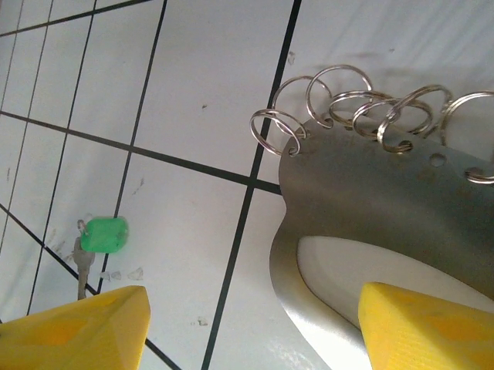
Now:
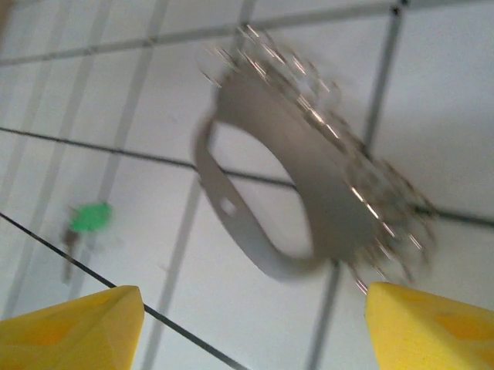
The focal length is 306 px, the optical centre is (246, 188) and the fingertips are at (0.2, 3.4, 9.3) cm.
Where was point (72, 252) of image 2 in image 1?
[84, 273]
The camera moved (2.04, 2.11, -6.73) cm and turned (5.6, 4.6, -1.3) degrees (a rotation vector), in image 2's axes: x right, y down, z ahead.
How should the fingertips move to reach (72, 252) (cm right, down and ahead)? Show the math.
Match in image 1: (84, 273)
Lens distortion: small
Corrected for the turn = (84, 273) rotated by (-5.6, -4.6, 1.3) degrees = (42, 307)
Disparity in y = 307 − 252 = 55 px
Pixels from centre = 307 − 188 = 119 px
Depth = (focal length × move down − pixels from centre × move ahead) / disparity = (306 × 2.11 − 119 × (-6.73)) / 55 = (645.66 − (-800.87)) / 55 = 1446.53 / 55 = 26.3 cm
Right of the camera ≈ -15.1 cm
Down from the camera ≈ 5.6 cm
From the fingertips = (right, down, depth) − fingertips = (-15.1, 5.6, 26.3) − (0.2, 3.4, 9.3) = (-15.3, 2.2, 17.0) cm
Would the fingertips close on that exact spot? no
